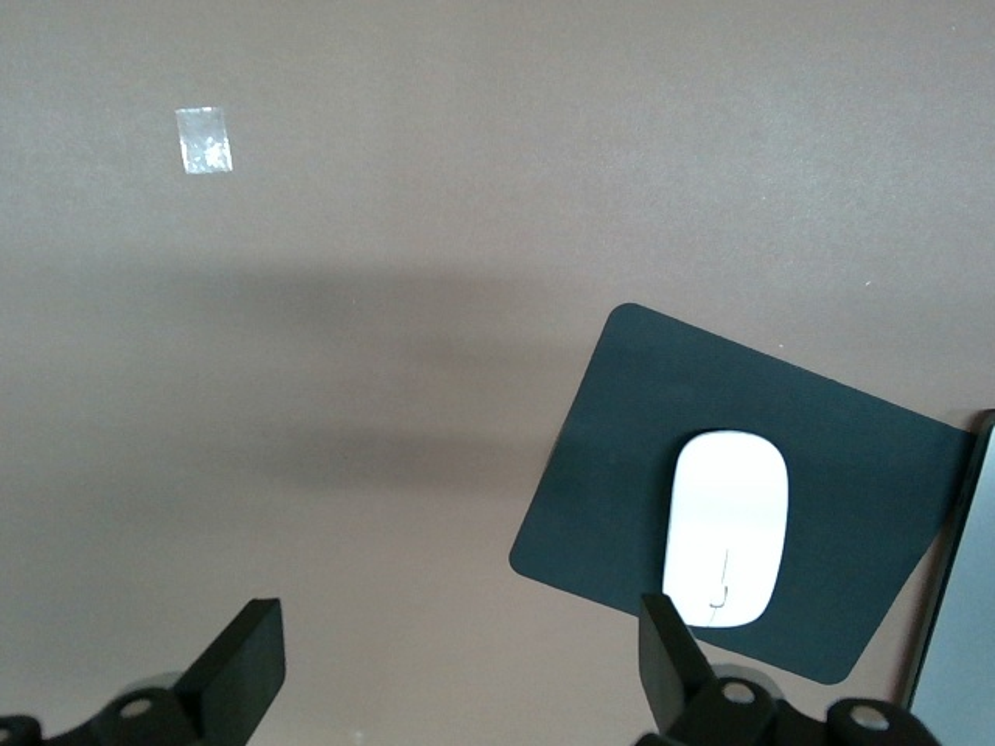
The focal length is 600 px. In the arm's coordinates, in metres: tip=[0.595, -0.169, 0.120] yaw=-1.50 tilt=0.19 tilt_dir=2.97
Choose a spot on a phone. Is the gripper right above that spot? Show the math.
Phone: at (955, 683)
Spot straight below the gripper: (492, 435)
Offset right in the image ≈ 0.234 m
Offset up in the image ≈ -0.133 m
Image right, in the arm's axes = (cos(yaw), sin(yaw)) = (cos(-1.50), sin(-1.50)) = (0.071, -0.997)
Image up, in the arm's axes = (-sin(yaw), cos(yaw)) = (0.997, 0.071)
Move = offset right × image right + offset up × image up = 0.234 × (0.071, -0.997) + (-0.133) × (0.997, 0.071) = (-0.116, -0.243) m
New position = tip + move = (0.595, -0.169) + (-0.116, -0.243) = (0.479, -0.412) m
Distance to move = √((-0.116)² + (-0.243)²) = 0.269 m
Lined up (within 0.02 m)? 0.269 ≥ 0.02, so no
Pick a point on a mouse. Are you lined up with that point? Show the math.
Mouse: at (726, 529)
Spot straight below the gripper: (492, 435)
Offset right in the image ≈ 0.108 m
Offset up in the image ≈ -0.039 m
Image right, in the arm's axes = (cos(yaw), sin(yaw)) = (cos(-1.50), sin(-1.50)) = (0.071, -0.997)
Image up, in the arm's axes = (-sin(yaw), cos(yaw)) = (0.997, 0.071)
Move = offset right × image right + offset up × image up = 0.108 × (0.071, -0.997) + (-0.039) × (0.997, 0.071) = (-0.031, -0.110) m
New position = tip + move = (0.595, -0.169) + (-0.031, -0.110) = (0.564, -0.279) m
Distance to move = √((-0.031)² + (-0.110)²) = 0.114 m
Lined up (within 0.02 m)? 0.114 ≥ 0.02, so no
